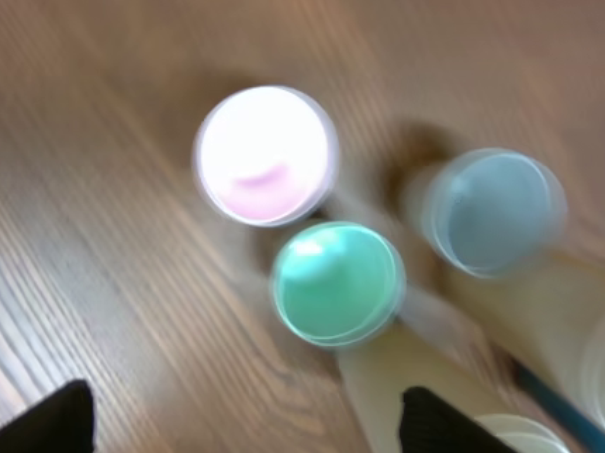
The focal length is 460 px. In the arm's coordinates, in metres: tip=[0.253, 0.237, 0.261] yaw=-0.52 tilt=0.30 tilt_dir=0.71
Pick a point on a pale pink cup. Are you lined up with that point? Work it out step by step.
Pale pink cup: at (266, 148)
Where the gripper would land: (216, 224)
Error right in the image: about 0.037 m
Error up in the image: about 0.058 m
Image right, in the arm's axes = (cos(yaw), sin(yaw)) = (cos(-0.52), sin(-0.52)) = (0.868, -0.497)
Image up, in the arm's axes = (-sin(yaw), cos(yaw)) = (0.497, 0.868)
Move = error right * image right + error up * image up = 0.037 * (0.868, -0.497) + 0.058 * (0.497, 0.868) = (0.061, 0.032) m
Goal = tip + move = (0.253, 0.237) + (0.061, 0.032) = (0.314, 0.269) m
Distance to move = sqrt(0.061^2 + 0.032^2) = 0.069 m
Lined up (within 0.02 m)? 0.069 >= 0.02, so no
